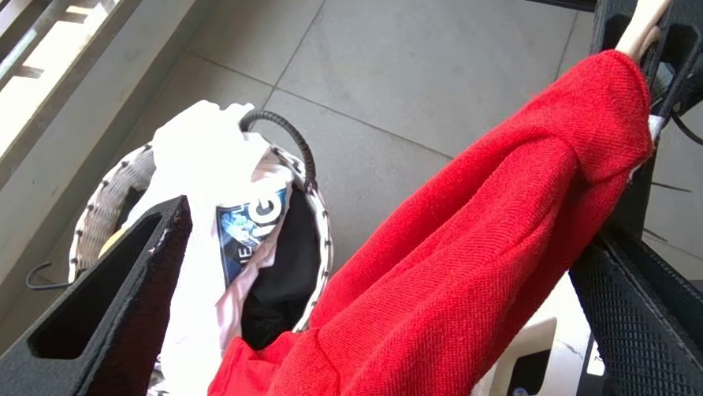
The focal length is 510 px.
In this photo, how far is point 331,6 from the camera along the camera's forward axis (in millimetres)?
1331

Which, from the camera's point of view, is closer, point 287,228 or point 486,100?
point 287,228

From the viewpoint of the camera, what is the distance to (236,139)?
0.747 m

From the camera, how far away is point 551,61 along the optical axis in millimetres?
1322

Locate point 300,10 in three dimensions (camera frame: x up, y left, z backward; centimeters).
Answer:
(46.7, 12.9, -131.9)

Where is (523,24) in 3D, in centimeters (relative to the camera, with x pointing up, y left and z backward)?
(44.0, -43.8, -136.1)

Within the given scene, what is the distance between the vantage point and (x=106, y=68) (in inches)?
39.28

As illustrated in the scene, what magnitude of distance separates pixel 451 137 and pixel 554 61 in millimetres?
358

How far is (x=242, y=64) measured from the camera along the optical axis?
1.246 metres

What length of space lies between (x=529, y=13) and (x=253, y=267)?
3.462 ft

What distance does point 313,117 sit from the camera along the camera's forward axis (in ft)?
3.949

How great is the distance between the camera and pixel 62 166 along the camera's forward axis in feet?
3.232

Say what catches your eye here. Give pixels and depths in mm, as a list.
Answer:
- floor (396,47): 1299 mm
- white printed T-shirt (206,181): 744 mm

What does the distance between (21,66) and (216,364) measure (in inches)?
24.95

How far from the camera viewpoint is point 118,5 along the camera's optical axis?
954 mm

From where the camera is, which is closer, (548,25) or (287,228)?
(287,228)

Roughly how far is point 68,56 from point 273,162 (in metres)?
0.445

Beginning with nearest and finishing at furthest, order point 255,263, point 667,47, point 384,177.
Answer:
point 667,47 < point 255,263 < point 384,177
